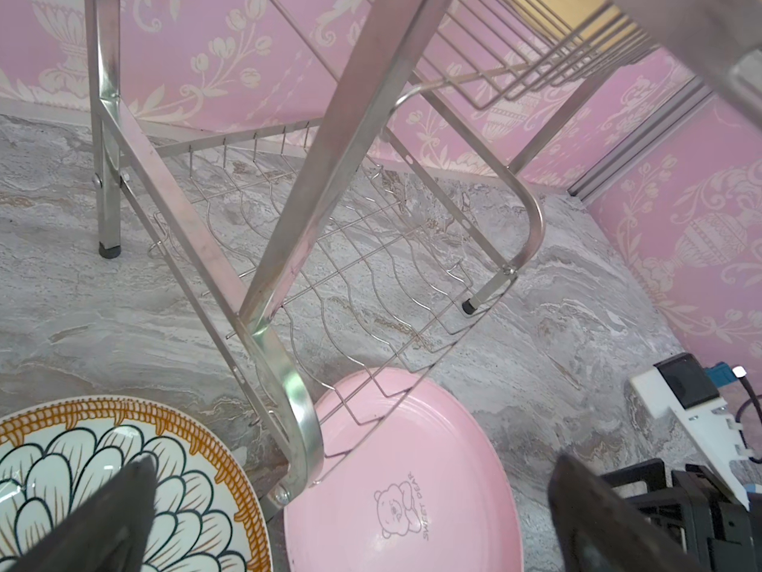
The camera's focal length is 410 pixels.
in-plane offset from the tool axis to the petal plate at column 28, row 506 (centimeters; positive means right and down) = -18.4, +14.1
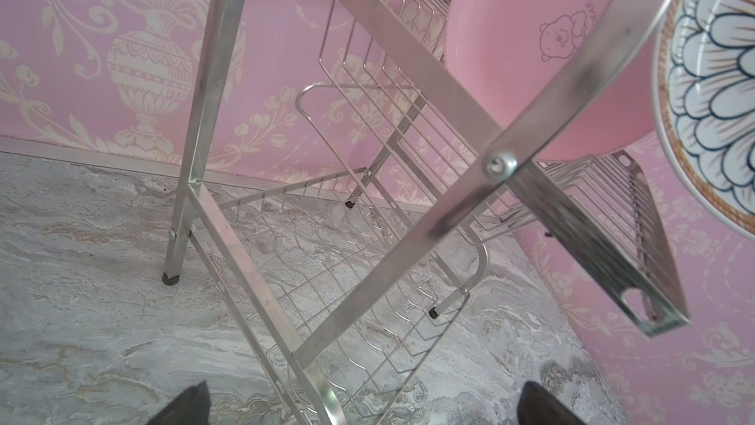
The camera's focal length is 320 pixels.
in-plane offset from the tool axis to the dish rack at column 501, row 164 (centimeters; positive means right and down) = +4.5, -5.6
